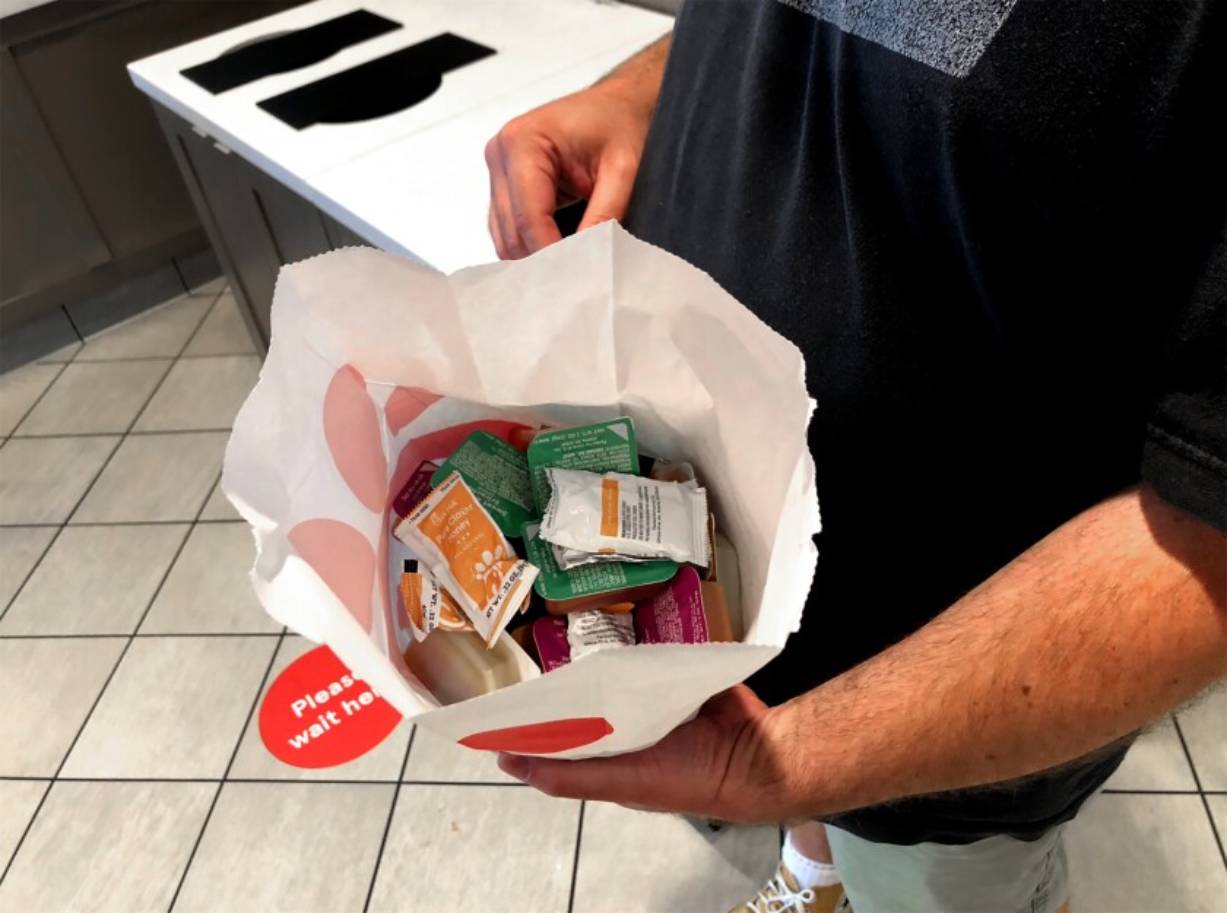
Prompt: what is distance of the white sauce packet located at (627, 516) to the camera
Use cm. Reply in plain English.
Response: The z-distance from the camera to the white sauce packet located at (627, 516) is 53.8 centimeters.

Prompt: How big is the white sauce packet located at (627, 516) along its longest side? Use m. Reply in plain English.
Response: The longest side of the white sauce packet located at (627, 516) is approximately 0.069 meters.

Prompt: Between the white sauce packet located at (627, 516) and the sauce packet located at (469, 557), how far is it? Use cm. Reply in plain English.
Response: The white sauce packet located at (627, 516) lies at a distance from the sauce packet located at (469, 557) of about 7.0 centimeters.

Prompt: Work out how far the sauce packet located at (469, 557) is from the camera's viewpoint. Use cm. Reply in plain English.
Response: From where the picture was taken, the sauce packet located at (469, 557) is about 53.8 centimeters away.

